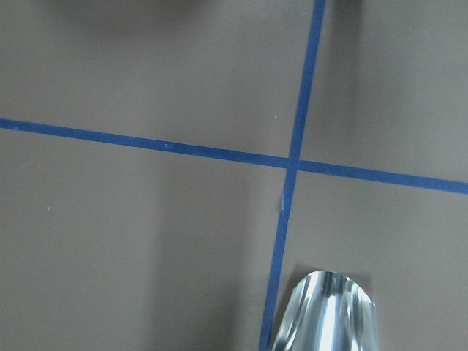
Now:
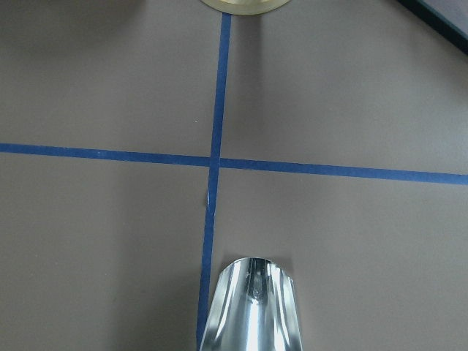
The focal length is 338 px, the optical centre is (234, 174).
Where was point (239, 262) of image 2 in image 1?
[316, 274]
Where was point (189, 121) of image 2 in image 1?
[267, 116]
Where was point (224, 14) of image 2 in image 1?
out of view
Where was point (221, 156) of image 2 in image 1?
[301, 157]
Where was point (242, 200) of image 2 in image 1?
[321, 209]
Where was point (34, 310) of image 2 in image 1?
[96, 301]
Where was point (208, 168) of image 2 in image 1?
[284, 170]
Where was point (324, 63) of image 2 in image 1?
[433, 57]
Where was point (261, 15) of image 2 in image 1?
out of view
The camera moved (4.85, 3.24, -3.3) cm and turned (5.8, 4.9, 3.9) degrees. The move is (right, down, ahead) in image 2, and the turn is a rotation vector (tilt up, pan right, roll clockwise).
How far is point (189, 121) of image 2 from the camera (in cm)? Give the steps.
Match in image 1: (267, 116)
Lens distortion: small
With the camera's turn undone = (267, 116) rotated by (-5.8, -4.9, -3.9) degrees = (235, 150)
Parallax in x = 235 − 189 = 46 px
Pixels from centre = 235 − 234 = 1 px
Depth = (focal length × move right − pixels from centre × move ahead) / parallax = (338 × 4.85 − 1 × (-3.3)) / 46 = (1639.3 − (-3.3)) / 46 = 1642.6 / 46 = 35.7 cm
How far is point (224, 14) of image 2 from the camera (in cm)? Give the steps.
Match in image 1: out of view, so can't triangulate
Depth by eye ≈ 35.8 cm
